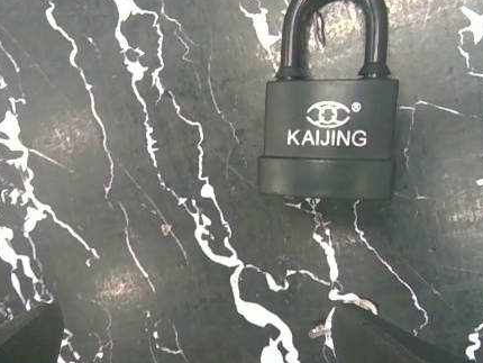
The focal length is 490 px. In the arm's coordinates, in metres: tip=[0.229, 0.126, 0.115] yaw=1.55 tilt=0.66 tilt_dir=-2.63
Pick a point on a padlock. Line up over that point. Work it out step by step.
Padlock: pixel (326, 157)
Spot straight below the gripper: (273, 230)
Error right in the picture ~ 0.026 m
Error up in the picture ~ 0.041 m
Picture right, in the arm's axes = (cos(yaw), sin(yaw)) = (cos(1.55), sin(1.55)) = (0.021, 1.000)
Picture up, in the arm's axes = (-sin(yaw), cos(yaw)) = (-1.000, 0.021)
Move = error right * picture right + error up * picture up = 0.026 * (0.021, 1.000) + 0.041 * (-1.000, 0.021) = (-0.040, 0.027) m
Goal = tip + move = (0.229, 0.126) + (-0.040, 0.027) = (0.189, 0.153) m
Distance to move = sqrt((-0.040)**2 + 0.027**2) = 0.048 m
Lined up already (within 0.02 m)? 0.048 >= 0.02, so no
